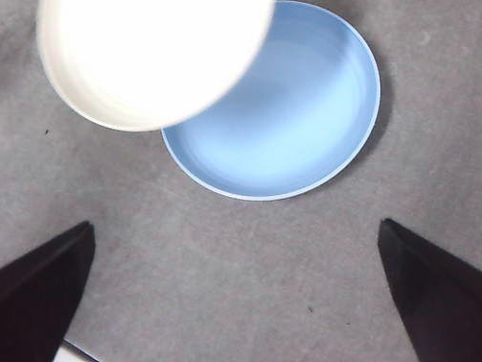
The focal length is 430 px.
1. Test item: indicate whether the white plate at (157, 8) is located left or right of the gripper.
From what I can see, left.
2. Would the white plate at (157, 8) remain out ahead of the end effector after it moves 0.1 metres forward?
yes
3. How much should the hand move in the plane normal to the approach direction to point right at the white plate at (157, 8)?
Shift 0.062 metres left and 0.039 metres up.
